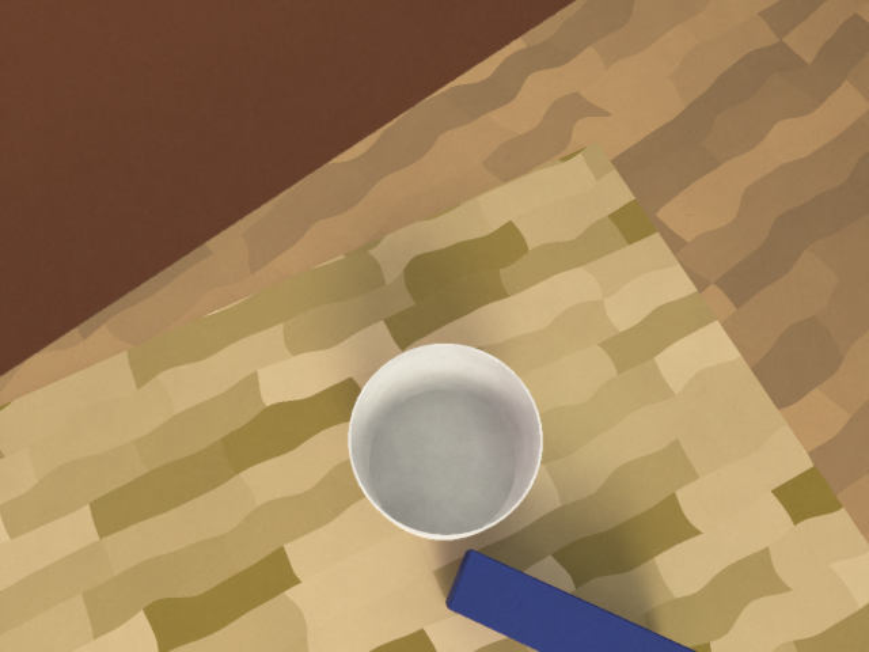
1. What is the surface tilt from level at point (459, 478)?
0°
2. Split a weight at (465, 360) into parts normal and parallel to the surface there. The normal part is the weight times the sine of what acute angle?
1°
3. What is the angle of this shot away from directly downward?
19°
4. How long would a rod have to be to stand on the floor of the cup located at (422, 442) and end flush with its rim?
8.3 cm
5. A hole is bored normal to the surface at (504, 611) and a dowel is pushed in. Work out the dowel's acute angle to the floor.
90°
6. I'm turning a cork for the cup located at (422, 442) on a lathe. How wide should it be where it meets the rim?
8.9 cm
